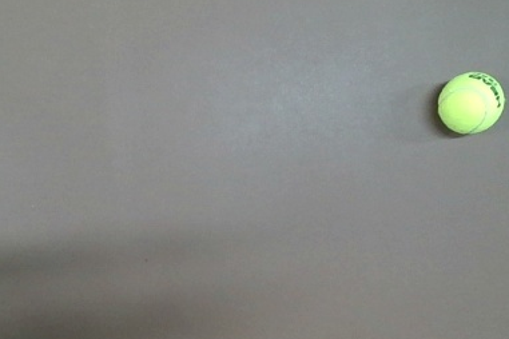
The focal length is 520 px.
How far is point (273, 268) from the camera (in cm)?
63.6
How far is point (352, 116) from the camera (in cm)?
60.5
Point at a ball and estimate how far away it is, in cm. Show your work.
Pixel: (472, 100)
Opposite edges: (471, 72), (471, 132)
Size in the image = 132 - 72 = 60 px
Actual size ≈ 6.3 cm
Distance = focal length · actual size / size in the image = 520 · 6.3 / 60 = 54.6 cm
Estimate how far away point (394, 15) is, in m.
0.59
